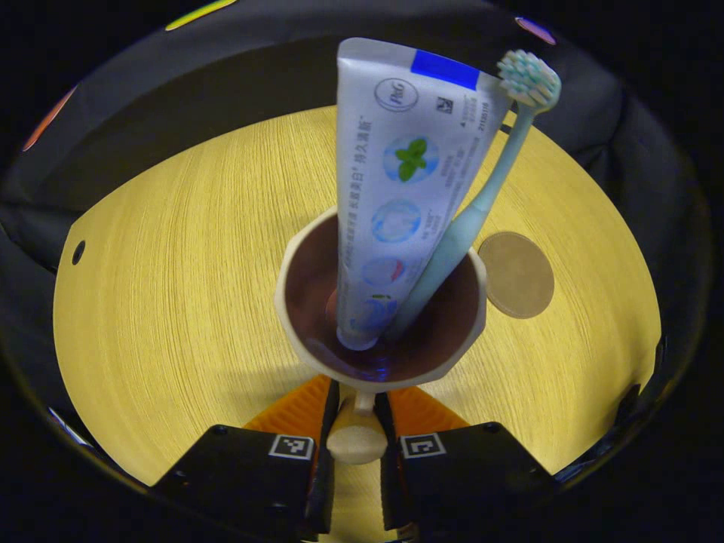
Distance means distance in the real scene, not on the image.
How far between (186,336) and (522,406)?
0.344 meters

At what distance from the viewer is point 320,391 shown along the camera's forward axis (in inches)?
4.22

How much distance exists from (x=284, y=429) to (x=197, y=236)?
0.243 metres

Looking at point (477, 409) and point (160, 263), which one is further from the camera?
point (160, 263)

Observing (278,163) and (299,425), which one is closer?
(299,425)

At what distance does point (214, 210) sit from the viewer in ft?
0.758

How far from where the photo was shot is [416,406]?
0.093 metres

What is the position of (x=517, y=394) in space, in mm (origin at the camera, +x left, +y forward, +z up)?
(-154, 170, -135)

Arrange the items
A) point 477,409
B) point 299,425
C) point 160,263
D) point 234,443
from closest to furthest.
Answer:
1. point 234,443
2. point 299,425
3. point 477,409
4. point 160,263

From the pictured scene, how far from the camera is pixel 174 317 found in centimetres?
19.0

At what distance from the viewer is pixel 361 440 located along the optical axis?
69 millimetres

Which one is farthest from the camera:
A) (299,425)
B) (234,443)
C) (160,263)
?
(160,263)

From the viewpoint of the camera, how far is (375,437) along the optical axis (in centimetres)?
7.1

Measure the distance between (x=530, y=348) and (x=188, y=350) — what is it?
1.112 ft

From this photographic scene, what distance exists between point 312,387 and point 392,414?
4.7 cm

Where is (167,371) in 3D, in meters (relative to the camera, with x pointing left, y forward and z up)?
(0.200, 0.165, -0.115)

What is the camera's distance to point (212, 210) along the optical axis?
0.232 meters

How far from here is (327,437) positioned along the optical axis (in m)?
0.073

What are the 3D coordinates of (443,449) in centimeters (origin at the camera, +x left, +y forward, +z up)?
(-2.9, 5.7, -6.8)

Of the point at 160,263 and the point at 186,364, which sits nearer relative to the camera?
the point at 186,364

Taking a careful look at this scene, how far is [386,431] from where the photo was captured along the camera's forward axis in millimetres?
78

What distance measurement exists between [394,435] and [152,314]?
0.898ft

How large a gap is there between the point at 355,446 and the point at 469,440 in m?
0.042
